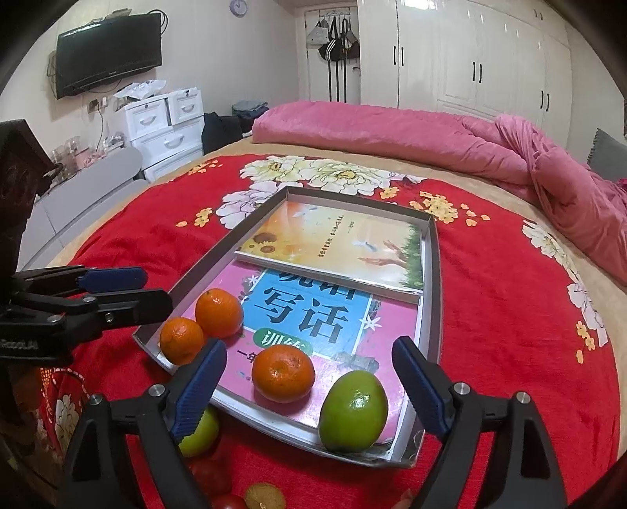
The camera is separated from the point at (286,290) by 0.23 m.
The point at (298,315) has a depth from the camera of 0.21 m.
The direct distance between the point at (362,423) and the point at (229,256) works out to 0.22 m.
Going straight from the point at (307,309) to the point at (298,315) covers 0.01 m.
